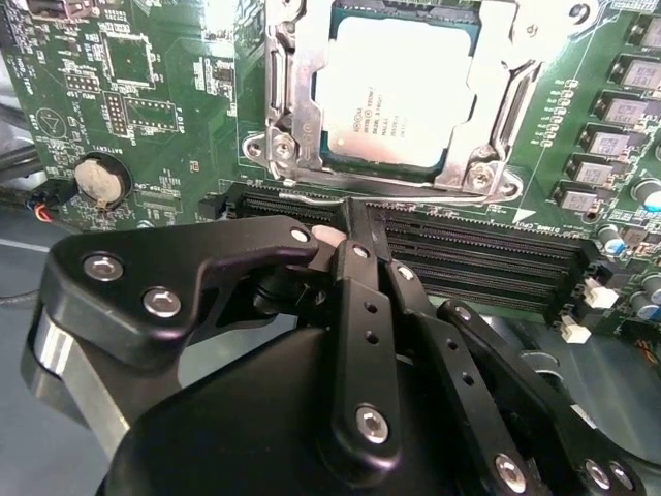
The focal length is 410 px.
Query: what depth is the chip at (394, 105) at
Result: 0.130 m, roughly.
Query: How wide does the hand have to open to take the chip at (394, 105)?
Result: 0.049 m wide.
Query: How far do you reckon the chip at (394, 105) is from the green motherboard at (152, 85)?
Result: Roughly 0.088 m.
